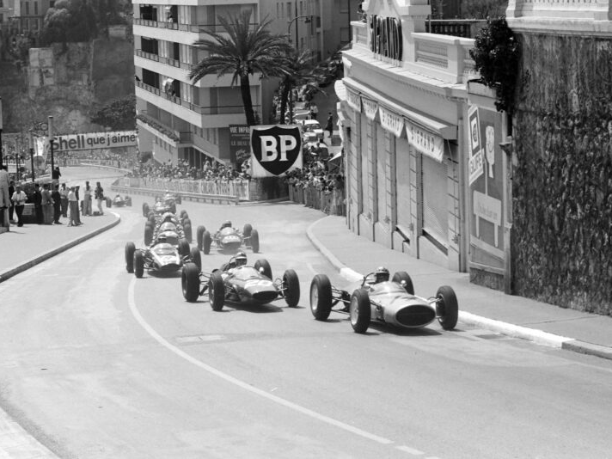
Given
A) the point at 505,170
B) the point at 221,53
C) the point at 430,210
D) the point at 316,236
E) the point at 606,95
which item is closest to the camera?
the point at 606,95

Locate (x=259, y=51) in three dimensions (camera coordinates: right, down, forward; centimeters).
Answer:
(-262, -997, 6872)

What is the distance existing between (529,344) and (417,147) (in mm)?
11523

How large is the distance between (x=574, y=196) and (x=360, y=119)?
18.6 m

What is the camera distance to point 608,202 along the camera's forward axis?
18.8 m

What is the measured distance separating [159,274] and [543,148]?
1071 centimetres

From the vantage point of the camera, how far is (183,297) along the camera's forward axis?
23.7 metres

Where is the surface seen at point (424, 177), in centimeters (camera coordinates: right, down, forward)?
(287, -126, 2983)

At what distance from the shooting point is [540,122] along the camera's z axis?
21190mm

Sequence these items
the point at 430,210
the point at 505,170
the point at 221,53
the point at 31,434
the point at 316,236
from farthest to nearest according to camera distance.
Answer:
the point at 221,53 → the point at 316,236 → the point at 430,210 → the point at 505,170 → the point at 31,434

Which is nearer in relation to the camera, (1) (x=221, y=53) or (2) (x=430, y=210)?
(2) (x=430, y=210)

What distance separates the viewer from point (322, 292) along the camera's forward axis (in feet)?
65.1

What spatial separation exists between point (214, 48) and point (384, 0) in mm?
36381

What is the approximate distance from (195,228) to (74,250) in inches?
331

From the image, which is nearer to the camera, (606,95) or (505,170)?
(606,95)

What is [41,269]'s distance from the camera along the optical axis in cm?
3125

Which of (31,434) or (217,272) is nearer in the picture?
(31,434)

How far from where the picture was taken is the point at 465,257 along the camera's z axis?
26.5 m

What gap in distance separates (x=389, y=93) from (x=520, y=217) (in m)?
11.6

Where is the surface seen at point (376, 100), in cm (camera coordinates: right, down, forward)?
(192, -353, 3373)

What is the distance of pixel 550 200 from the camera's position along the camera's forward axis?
2081 centimetres

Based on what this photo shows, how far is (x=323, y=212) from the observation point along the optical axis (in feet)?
174

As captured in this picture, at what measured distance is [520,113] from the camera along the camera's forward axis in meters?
22.0
